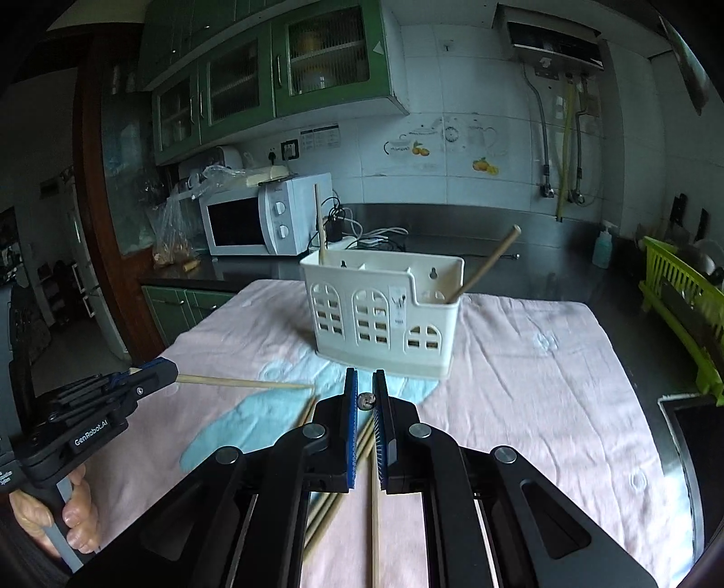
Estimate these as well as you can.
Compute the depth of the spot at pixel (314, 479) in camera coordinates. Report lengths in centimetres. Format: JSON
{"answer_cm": 6.1}
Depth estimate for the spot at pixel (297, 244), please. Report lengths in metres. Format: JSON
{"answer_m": 0.840}
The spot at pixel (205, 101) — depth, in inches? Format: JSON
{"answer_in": 27.5}
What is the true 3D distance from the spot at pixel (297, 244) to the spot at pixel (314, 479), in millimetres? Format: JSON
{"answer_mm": 836}
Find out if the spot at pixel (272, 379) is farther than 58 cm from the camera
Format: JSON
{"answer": false}
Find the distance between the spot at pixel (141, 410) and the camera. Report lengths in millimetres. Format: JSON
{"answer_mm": 293}
